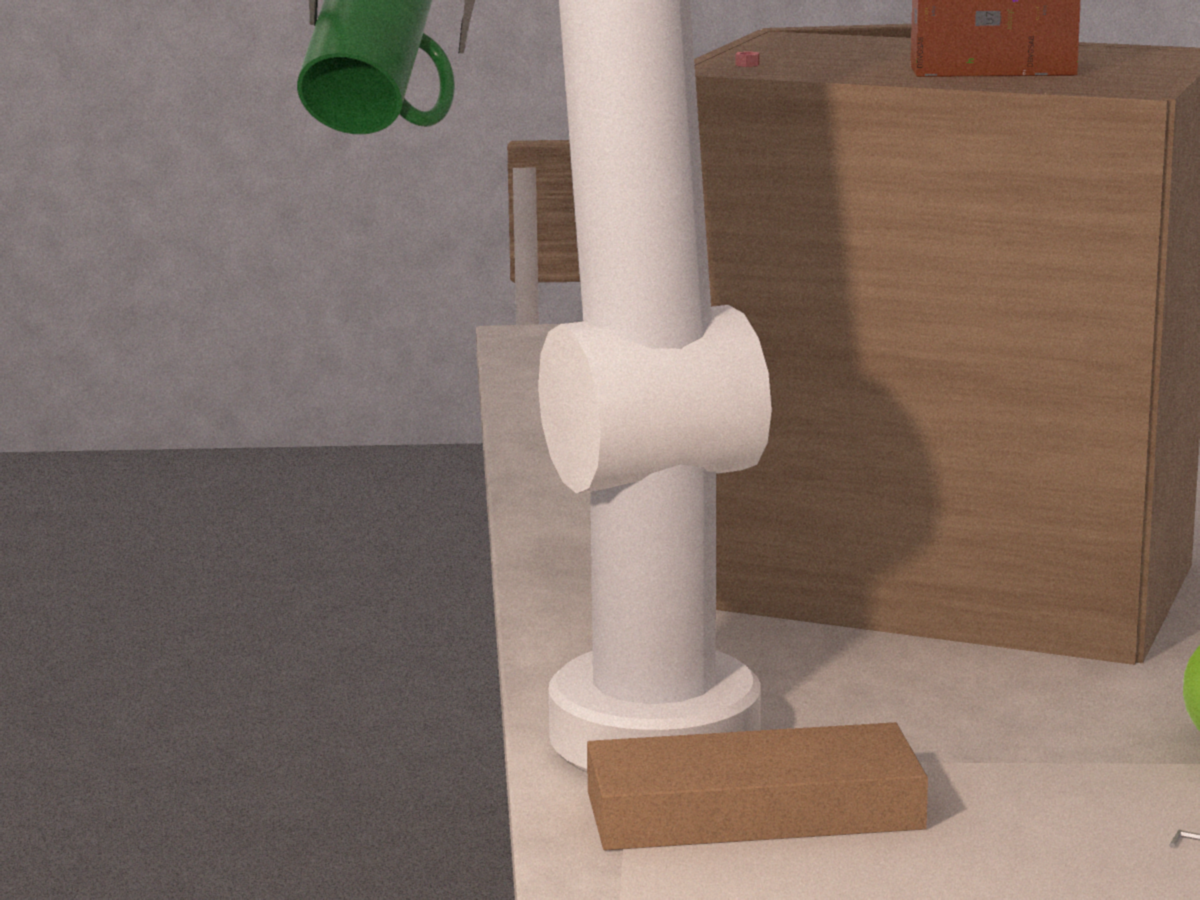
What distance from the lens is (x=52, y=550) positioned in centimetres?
420.3

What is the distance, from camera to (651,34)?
48.02 inches

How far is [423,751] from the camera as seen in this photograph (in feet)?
11.241

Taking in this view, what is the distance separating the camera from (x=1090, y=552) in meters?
1.416

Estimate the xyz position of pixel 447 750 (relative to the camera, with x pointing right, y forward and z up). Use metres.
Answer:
(-0.206, 3.428, -0.405)

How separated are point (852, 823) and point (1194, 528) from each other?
1.670ft

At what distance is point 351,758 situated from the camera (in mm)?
3408

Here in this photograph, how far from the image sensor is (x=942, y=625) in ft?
4.798

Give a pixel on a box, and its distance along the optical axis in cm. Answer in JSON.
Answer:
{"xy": [755, 785], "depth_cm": 121.4}

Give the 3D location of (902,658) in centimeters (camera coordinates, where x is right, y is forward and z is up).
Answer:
(17.1, 143.9, -11.8)

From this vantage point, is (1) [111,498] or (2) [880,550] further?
(1) [111,498]

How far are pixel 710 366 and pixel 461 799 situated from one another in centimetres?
211.0

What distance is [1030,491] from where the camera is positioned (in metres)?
1.419

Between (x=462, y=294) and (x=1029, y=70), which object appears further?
(x=462, y=294)

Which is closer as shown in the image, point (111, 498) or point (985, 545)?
point (985, 545)

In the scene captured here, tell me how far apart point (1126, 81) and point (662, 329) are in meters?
0.329

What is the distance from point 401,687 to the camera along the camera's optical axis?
11.930 feet

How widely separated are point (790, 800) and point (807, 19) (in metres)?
3.434

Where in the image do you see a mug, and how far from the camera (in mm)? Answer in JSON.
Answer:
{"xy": [362, 85], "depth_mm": 1632}
